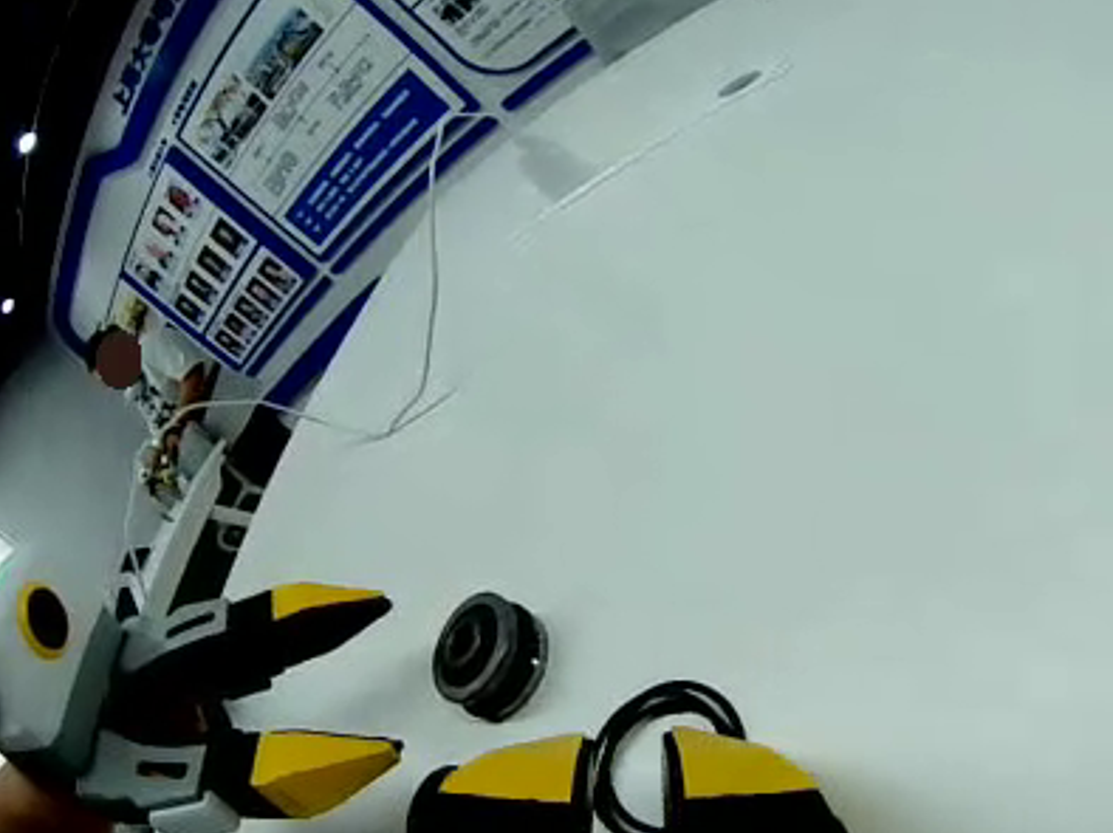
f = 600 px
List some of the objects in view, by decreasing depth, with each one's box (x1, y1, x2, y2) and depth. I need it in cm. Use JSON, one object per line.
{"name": "blue and white poster", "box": [113, 150, 308, 364], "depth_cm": 249.8}
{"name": "black metal pulley", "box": [432, 593, 548, 723], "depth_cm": 18.3}

